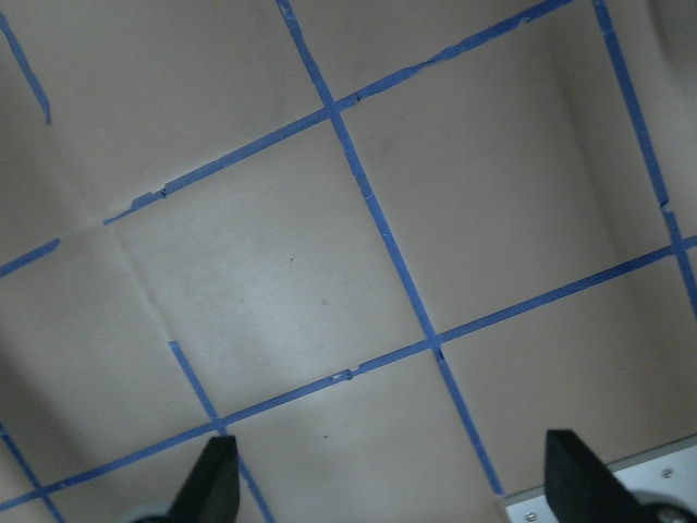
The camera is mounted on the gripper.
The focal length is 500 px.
depth from camera for the spot at pixel (521, 86)
Report lengths in centimeters. Digits only. 43.4
Less than 100 cm between the lens and the spot at pixel (46, 460)? Reply YES or NO. YES.
Could you estimate how far the spot at pixel (321, 222) is from the camera? Report lengths in centimeters. Digits only. 47.6
Which is nearer in depth, the spot at pixel (214, 374) or the spot at pixel (604, 70)? spot at pixel (604, 70)
Work out how far the spot at pixel (272, 329) is from the camera's viewpoint. Report lengths in centimeters. Digits only. 50.6
Give me the range from the camera to the spot at pixel (534, 320). Report lengths in centimeters. Digits only. 48.3
